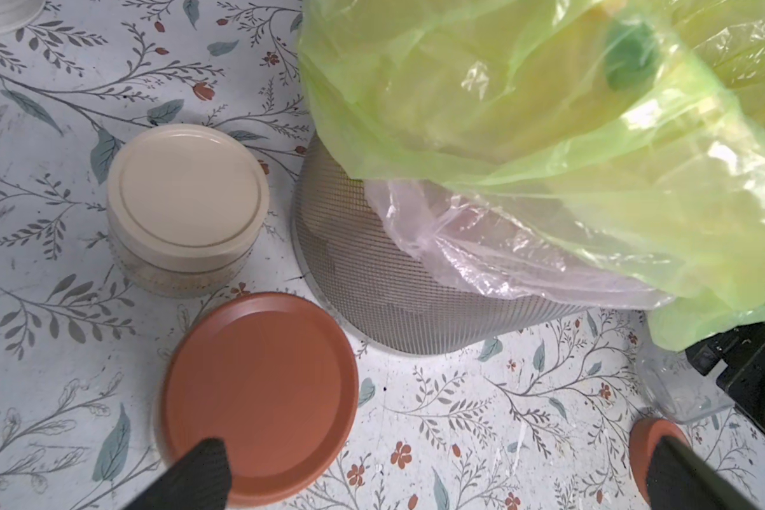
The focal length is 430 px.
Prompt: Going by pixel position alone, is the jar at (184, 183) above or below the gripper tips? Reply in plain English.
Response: The jar at (184, 183) appears above the gripper tips in the photo.

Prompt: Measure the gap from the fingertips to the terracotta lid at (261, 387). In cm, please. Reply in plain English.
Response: The terracotta lid at (261, 387) lies roughly 11.5 cm from the fingertips.

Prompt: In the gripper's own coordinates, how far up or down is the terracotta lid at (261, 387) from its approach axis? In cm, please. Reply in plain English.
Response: The gripper's vertical error to the terracotta lid at (261, 387), expressed in its own frame, is 5.4 cm down.

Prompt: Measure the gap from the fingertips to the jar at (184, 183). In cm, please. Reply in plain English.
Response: The jar at (184, 183) lies roughly 20.7 cm from the fingertips.

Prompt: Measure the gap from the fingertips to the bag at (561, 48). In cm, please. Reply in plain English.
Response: The bag at (561, 48) lies roughly 9.6 cm from the fingertips.

